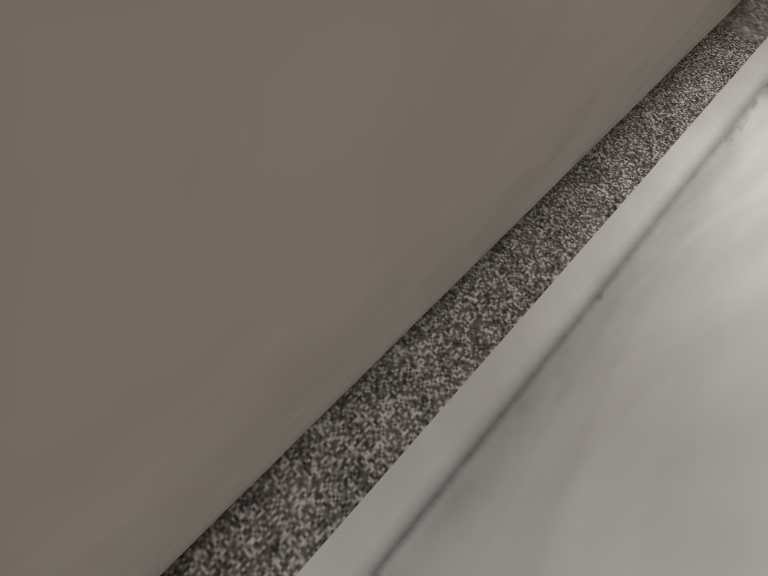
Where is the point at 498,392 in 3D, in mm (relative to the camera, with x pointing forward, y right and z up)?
(1030, 296, -271)

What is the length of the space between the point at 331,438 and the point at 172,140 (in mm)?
915

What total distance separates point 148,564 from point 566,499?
2.093 ft

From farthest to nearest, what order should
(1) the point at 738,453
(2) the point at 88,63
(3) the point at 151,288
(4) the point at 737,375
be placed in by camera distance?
(4) the point at 737,375, (1) the point at 738,453, (3) the point at 151,288, (2) the point at 88,63

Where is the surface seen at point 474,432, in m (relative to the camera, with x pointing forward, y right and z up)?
(0.984, 0.224, -0.358)

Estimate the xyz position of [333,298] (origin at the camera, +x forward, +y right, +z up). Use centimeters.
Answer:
(37.9, -4.8, -1.0)

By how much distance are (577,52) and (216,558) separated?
106.7cm

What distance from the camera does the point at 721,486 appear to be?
29.2cm

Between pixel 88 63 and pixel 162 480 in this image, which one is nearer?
pixel 88 63

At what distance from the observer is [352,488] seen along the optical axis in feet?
2.98

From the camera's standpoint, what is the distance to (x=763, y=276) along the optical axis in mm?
474

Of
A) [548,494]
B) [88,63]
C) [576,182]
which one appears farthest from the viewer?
[576,182]

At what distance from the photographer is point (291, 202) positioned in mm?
208

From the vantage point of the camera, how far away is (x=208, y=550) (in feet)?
2.75

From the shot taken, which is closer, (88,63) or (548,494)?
(88,63)

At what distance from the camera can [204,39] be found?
114mm

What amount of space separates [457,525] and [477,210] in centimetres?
52.3

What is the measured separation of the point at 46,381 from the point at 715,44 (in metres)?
2.48

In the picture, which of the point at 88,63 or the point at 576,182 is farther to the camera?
the point at 576,182

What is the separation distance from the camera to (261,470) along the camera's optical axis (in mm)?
848

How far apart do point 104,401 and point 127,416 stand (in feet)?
0.12

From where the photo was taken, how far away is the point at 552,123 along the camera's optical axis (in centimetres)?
57.6

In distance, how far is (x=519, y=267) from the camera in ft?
3.89
